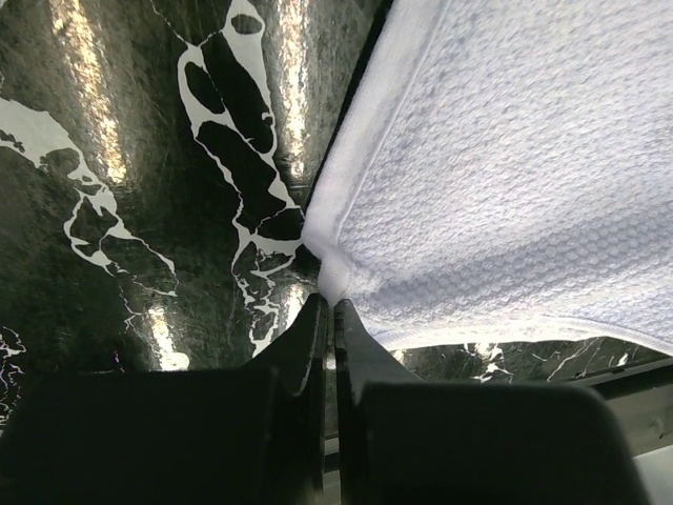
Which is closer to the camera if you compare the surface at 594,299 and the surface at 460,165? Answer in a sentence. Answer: The closer one is the surface at 460,165.
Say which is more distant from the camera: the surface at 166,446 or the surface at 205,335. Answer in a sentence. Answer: The surface at 205,335 is more distant.
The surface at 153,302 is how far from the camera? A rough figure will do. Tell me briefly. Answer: Estimated at 144 mm.
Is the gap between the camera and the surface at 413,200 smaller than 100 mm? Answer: No.
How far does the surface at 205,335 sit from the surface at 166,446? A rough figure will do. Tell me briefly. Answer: Around 136 mm, point to point.
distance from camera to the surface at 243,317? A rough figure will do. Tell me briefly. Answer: Looks like 160 mm.
